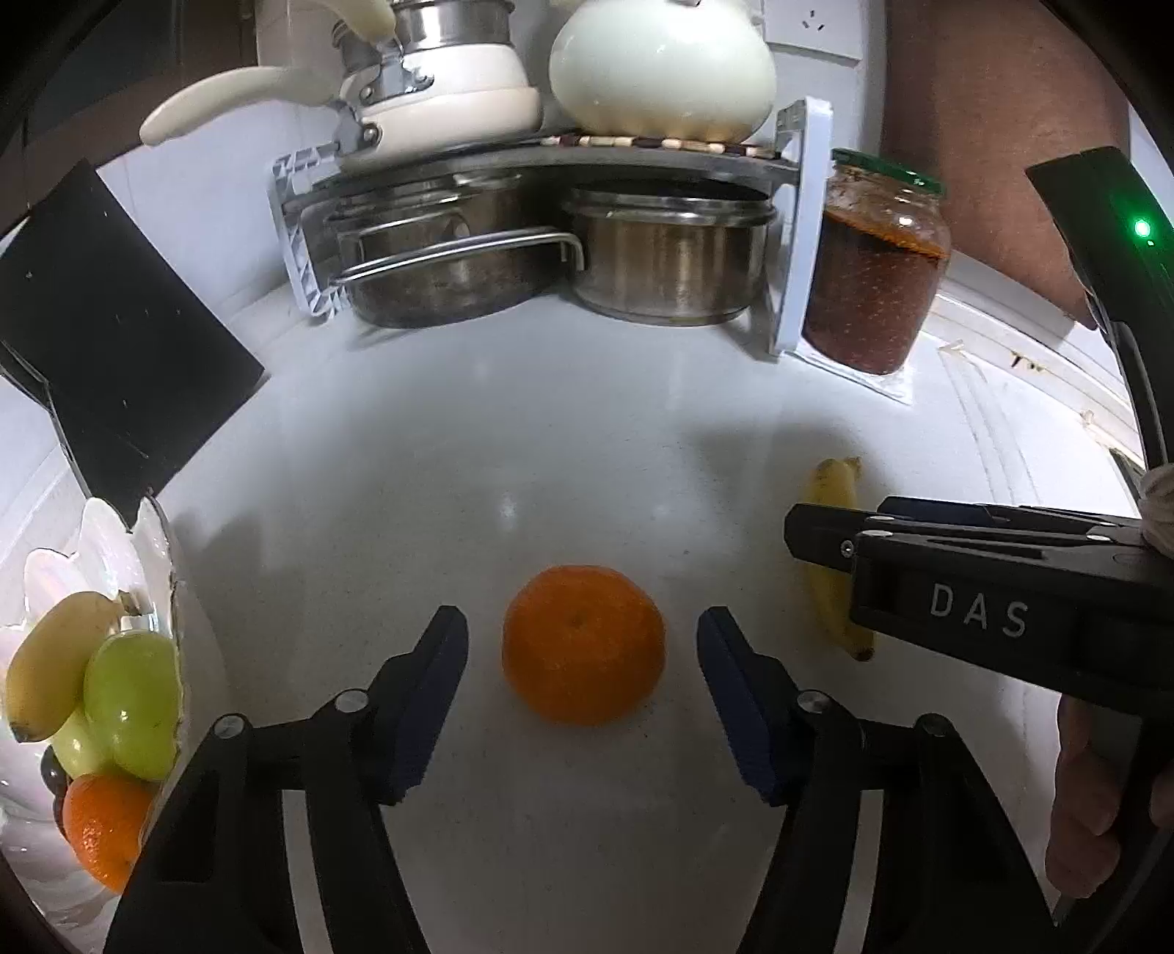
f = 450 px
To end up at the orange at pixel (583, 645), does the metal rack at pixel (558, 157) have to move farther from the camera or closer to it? closer
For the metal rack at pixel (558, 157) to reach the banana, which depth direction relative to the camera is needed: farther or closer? closer
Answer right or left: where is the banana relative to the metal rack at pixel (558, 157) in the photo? right
